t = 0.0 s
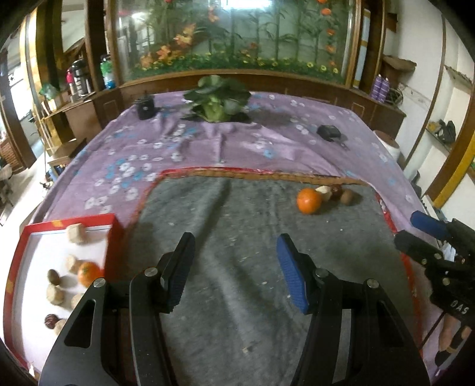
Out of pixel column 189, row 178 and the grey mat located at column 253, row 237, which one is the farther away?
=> pixel column 189, row 178
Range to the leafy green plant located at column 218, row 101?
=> Depth: 14.6 inches.
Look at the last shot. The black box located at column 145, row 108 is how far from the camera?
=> Somewhere near 17.3 inches.
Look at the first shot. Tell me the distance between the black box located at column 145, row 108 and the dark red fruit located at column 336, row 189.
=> Somewhere around 20.1 inches.
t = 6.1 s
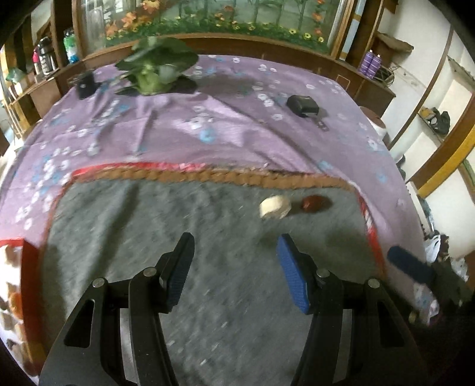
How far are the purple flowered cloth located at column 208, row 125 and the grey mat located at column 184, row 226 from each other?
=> It's about 5.5 inches.
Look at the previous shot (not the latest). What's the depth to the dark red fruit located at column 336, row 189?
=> The depth is 9.5 inches.
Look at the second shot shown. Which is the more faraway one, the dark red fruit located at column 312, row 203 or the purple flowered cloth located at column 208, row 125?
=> The purple flowered cloth is deeper.
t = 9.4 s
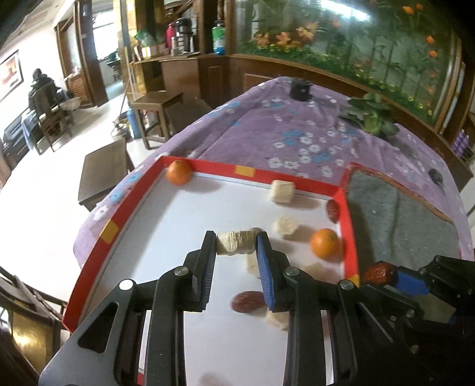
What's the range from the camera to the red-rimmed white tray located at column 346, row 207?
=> Estimated at 7.5 inches.
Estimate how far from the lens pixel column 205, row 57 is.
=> Roughly 43.6 inches from the viewpoint.
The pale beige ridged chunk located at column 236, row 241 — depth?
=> Depth: 4.2 inches.
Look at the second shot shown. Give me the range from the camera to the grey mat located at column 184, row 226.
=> About 6.3 inches.
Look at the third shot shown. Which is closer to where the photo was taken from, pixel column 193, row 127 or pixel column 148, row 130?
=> Pretty sure it's pixel column 193, row 127.
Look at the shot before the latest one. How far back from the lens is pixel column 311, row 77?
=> Roughly 16.4 inches.
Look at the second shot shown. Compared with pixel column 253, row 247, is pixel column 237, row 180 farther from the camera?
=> Yes.
